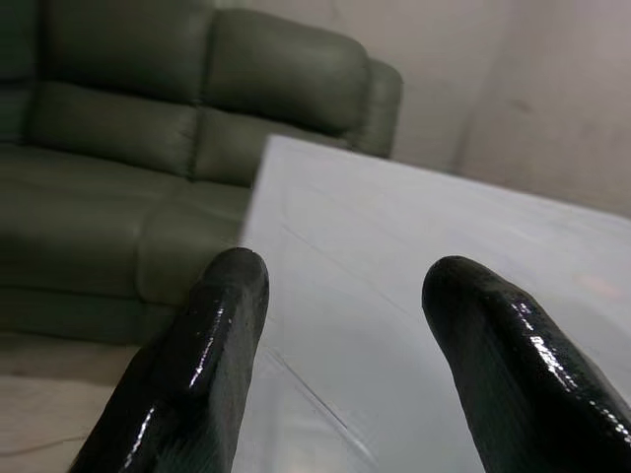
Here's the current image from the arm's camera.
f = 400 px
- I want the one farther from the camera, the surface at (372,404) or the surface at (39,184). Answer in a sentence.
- Given the surface at (372,404) and the surface at (39,184), the farther one from the lens is the surface at (39,184).
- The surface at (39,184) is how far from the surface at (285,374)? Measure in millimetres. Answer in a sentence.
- The 3D distance between the surface at (285,374) and the surface at (39,184) comes to 984 mm.
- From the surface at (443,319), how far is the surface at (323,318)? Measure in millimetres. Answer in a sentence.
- The surface at (323,318) lies at a distance from the surface at (443,319) of about 166 mm.
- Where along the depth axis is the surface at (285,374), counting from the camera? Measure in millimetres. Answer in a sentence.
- The estimated depth of the surface at (285,374) from the camera is 203 mm.
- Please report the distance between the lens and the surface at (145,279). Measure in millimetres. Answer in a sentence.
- Looking through the camera, the surface at (145,279) is about 871 mm away.
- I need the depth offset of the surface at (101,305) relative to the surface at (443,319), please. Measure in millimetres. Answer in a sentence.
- Compared with the surface at (443,319), the surface at (101,305) is farther from the lens by 830 mm.
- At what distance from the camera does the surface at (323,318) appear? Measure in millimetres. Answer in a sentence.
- The distance from the camera to the surface at (323,318) is 255 mm.
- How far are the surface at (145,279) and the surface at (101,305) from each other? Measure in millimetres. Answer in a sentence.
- The segment joining the surface at (145,279) and the surface at (101,305) has a length of 155 mm.
